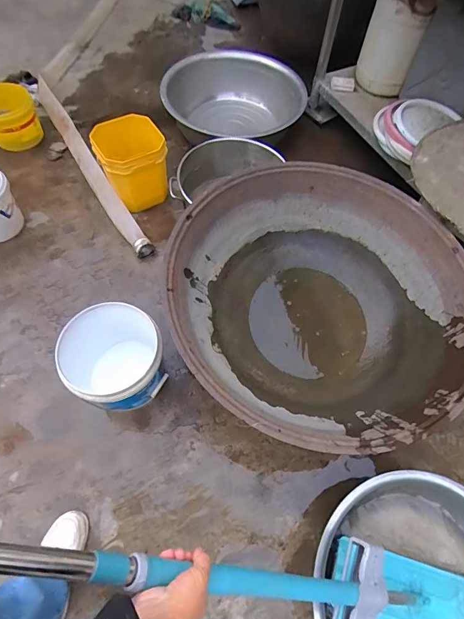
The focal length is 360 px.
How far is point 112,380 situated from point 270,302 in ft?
1.876

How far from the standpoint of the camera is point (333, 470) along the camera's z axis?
3.465 ft

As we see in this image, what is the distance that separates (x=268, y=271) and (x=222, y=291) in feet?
0.637

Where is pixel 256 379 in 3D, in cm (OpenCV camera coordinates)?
(6.9, 19.5, 101.6)

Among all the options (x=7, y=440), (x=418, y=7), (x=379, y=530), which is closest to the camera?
(x=379, y=530)

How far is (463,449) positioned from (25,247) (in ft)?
5.464

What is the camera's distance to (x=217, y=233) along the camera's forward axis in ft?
3.654

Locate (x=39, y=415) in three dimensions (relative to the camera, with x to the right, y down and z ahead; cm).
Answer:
(-57.7, 31.8, 110.4)

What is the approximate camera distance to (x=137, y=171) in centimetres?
132.6

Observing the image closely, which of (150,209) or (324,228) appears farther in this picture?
(150,209)

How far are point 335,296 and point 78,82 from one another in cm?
177.6

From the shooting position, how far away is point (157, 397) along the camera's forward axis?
114.8 centimetres

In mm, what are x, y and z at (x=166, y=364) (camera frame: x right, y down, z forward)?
(-214, 178, 1192)

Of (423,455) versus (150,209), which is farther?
(150,209)

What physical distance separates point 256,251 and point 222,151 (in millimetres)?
431

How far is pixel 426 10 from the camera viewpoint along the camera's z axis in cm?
130.1

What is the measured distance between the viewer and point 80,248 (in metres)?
1.388

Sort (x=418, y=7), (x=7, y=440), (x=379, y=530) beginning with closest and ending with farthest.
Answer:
(x=379, y=530) < (x=7, y=440) < (x=418, y=7)

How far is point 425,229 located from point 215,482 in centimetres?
96.5

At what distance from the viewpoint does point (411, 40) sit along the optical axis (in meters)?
1.390

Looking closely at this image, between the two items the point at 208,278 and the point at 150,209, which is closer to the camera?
the point at 208,278

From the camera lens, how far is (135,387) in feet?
3.028

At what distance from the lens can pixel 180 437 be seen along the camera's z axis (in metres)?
1.096
